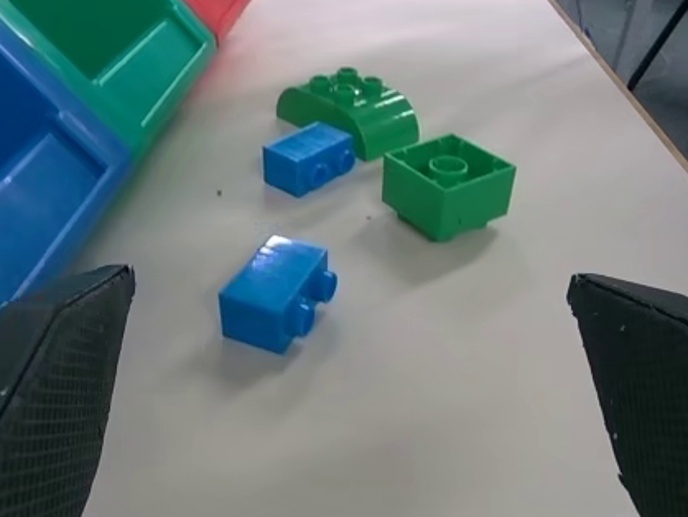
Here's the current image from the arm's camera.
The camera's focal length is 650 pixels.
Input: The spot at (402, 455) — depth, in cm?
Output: 15.0cm
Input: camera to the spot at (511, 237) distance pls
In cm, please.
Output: 22.6cm
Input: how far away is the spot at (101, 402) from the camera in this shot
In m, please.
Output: 0.086m
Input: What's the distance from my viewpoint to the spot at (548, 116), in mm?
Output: 310mm
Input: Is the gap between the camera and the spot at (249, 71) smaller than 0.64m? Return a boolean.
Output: true
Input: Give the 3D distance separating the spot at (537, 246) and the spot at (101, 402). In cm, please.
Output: 16.9cm
